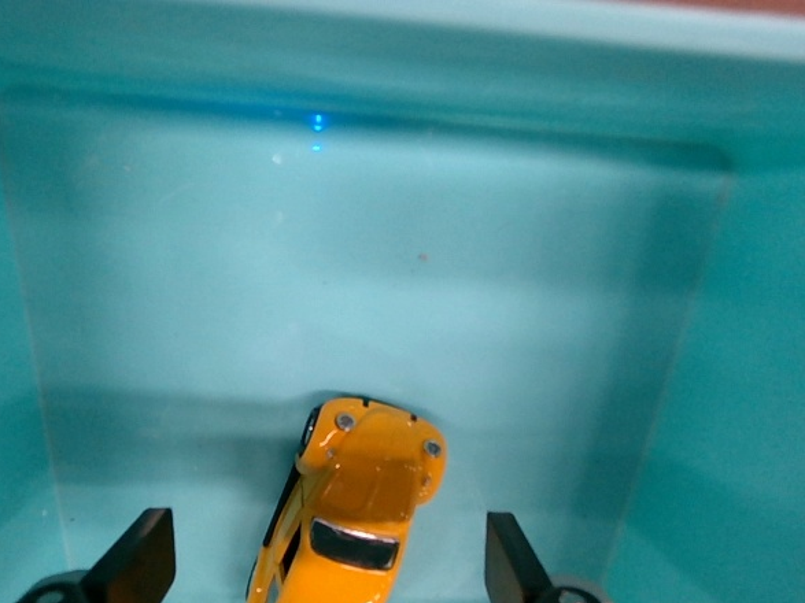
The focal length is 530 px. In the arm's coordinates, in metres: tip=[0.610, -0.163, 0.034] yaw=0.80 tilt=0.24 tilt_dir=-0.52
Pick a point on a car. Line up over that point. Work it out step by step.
Car: at (346, 542)
Where the gripper would land: (334, 520)
Error right in the image: about 0.003 m
Error up in the image: about -0.006 m
Image right, in the arm's axes = (cos(yaw), sin(yaw)) = (cos(0.80), sin(0.80)) = (0.697, 0.717)
Image up, in the arm's axes = (-sin(yaw), cos(yaw)) = (-0.717, 0.697)
Move = error right * image right + error up * image up = 0.003 * (0.697, 0.717) + (-0.006) * (-0.717, 0.697) = (0.006, -0.002) m
Target = tip + move = (0.610, -0.163) + (0.006, -0.002) = (0.616, -0.165) m
Distance to move = sqrt(0.006^2 + (-0.002)^2) = 0.006 m
Lined up before moving (within 0.02 m)? 0.006 < 0.02, so yes
